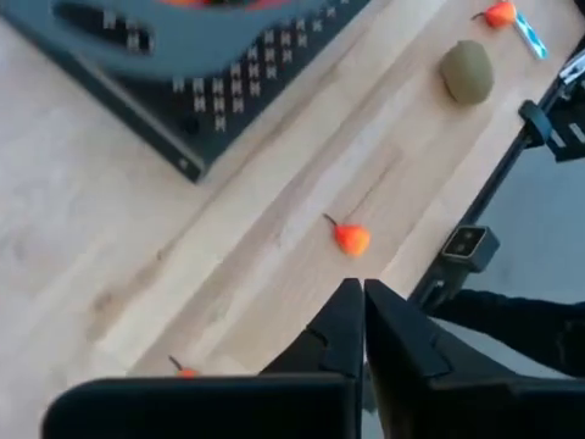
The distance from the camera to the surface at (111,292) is 35cm.
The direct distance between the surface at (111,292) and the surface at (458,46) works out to 44cm.
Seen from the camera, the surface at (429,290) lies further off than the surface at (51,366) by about 11cm.
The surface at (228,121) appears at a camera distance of 24cm.
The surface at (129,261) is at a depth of 35cm.
